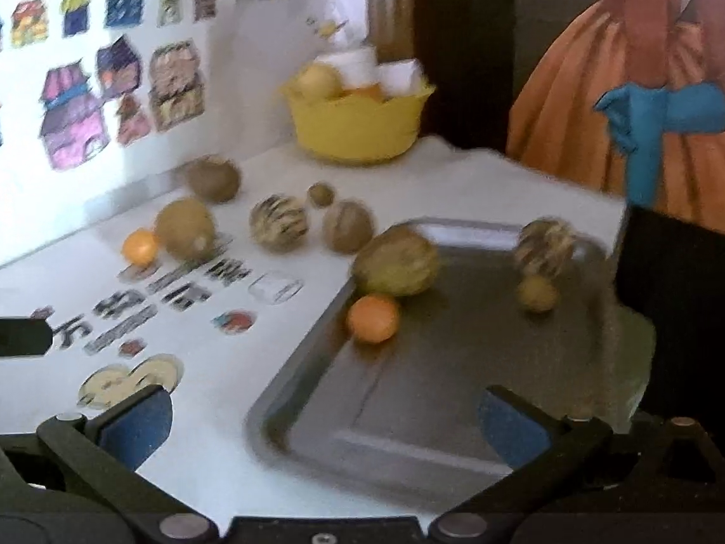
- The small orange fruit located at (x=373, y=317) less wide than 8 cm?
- yes
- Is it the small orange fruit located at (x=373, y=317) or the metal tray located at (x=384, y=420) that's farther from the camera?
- Of the two, the small orange fruit located at (x=373, y=317) and the metal tray located at (x=384, y=420), the farther is the small orange fruit.
